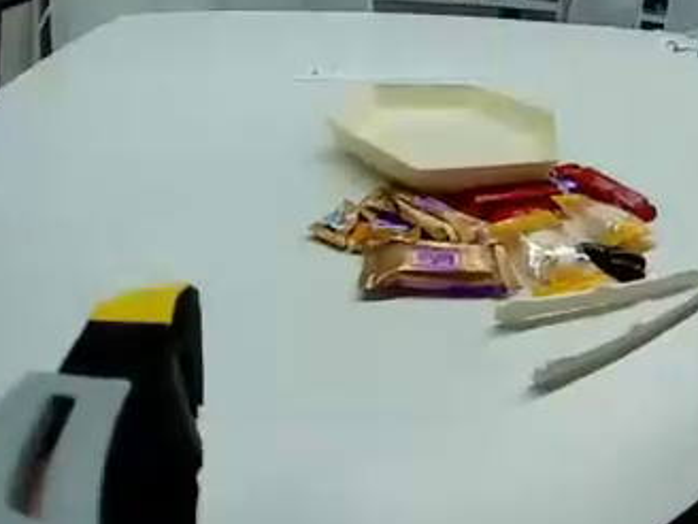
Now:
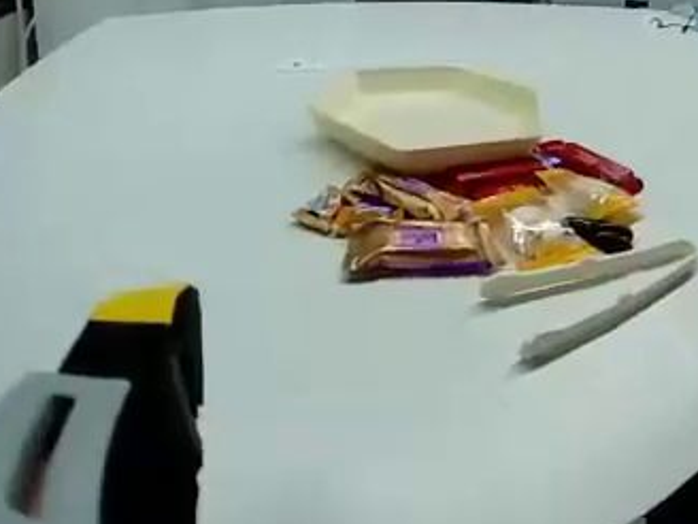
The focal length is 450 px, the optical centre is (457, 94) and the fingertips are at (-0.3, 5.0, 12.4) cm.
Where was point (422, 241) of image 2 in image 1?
[438, 262]
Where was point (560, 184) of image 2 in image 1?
[576, 209]
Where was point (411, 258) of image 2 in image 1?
[428, 279]
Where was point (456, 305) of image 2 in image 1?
[470, 327]
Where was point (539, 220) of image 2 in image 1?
[555, 245]
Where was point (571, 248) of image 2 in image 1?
[585, 274]
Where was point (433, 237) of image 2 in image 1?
[449, 258]
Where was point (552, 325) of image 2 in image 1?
[565, 352]
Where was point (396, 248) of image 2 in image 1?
[413, 267]
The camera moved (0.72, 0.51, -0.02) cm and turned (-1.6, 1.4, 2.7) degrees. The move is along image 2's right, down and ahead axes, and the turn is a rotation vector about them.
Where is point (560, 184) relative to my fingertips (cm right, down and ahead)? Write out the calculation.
Same point in image 1: (576, 209)
Lens distortion: small
Corrected for the turn = (576, 209) rotated by (1.6, -1.4, -2.7) degrees = (568, 190)
Shift in x = 568 - 560 = 8 px, too small to triangulate
Depth by eye: about 31.3 cm
Right of the camera: about 7.4 cm
Down from the camera: about 6.4 cm
Offset = (right, down, depth) - fingertips = (7.4, 6.4, 31.3) - (-0.3, 5.0, 12.4) = (7.7, 1.4, 18.9) cm
Would closing now pinch that exact spot? no
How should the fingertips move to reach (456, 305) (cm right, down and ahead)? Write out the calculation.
Same point in image 1: (470, 327)
Lens distortion: too large to triangulate
Depth by eye: about 21.3 cm
Right of the camera: about -0.1 cm
Down from the camera: about 10.8 cm
Offset = (right, down, depth) - fingertips = (-0.1, 10.8, 21.3) - (-0.3, 5.0, 12.4) = (0.2, 5.8, 8.9) cm
Would closing now pinch that exact spot? no
